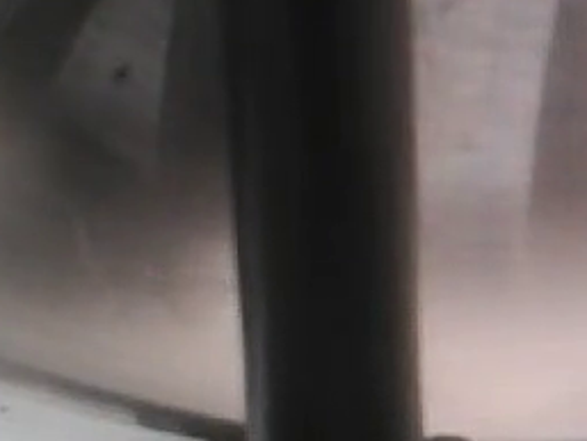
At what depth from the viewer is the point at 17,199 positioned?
11.0cm

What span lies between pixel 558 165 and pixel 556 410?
0.04 meters

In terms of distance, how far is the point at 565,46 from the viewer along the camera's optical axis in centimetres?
11.3

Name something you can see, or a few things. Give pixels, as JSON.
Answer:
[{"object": "black knife", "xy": [320, 131]}]

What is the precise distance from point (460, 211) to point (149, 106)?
0.118ft

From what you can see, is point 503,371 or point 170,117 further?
point 503,371

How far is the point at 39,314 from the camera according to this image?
0.12 metres

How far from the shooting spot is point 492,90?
115 mm

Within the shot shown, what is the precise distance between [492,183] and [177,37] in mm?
38

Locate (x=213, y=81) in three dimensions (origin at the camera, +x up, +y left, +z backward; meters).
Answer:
(0.013, 0.007, -0.107)

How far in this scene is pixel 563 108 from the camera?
117 millimetres

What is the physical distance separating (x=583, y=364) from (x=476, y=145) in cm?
3.6

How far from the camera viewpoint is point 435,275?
0.12 meters

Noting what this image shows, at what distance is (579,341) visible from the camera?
0.13 meters

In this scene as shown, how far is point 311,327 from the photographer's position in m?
0.11

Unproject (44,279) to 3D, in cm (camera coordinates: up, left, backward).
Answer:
(-0.6, 2.5, -11.5)
